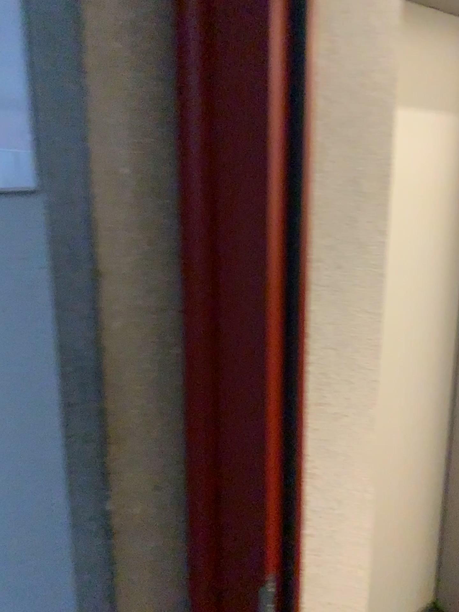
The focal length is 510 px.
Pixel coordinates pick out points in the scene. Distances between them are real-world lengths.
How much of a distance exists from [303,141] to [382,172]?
11.3 inches

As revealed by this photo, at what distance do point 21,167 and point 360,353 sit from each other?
506mm

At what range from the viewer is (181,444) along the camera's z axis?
54cm

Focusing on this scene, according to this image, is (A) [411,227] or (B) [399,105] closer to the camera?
(B) [399,105]

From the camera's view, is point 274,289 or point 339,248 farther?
point 339,248

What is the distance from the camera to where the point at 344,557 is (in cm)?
78

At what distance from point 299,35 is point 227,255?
218mm

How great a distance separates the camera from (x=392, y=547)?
1.65 m

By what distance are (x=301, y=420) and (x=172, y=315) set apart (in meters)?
0.18

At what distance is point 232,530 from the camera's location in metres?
0.55

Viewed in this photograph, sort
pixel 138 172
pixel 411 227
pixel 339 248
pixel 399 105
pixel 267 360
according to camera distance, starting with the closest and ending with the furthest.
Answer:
pixel 138 172
pixel 267 360
pixel 339 248
pixel 399 105
pixel 411 227

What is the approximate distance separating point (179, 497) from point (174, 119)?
0.38 meters

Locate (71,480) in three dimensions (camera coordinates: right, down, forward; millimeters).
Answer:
(-157, 182, 509)

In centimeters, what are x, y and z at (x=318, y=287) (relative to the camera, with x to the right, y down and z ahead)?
(11, -1, 61)

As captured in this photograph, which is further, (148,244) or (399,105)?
(399,105)

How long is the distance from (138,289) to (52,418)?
23 cm

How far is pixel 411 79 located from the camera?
1404mm

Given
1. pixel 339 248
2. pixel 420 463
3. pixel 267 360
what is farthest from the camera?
pixel 420 463

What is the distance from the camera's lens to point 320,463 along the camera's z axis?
2.33 ft

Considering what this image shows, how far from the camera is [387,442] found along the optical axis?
1.56 metres

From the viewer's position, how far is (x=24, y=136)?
51cm

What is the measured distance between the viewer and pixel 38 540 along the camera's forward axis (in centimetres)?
63

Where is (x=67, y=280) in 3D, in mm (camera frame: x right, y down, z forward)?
(-154, -19, 482)
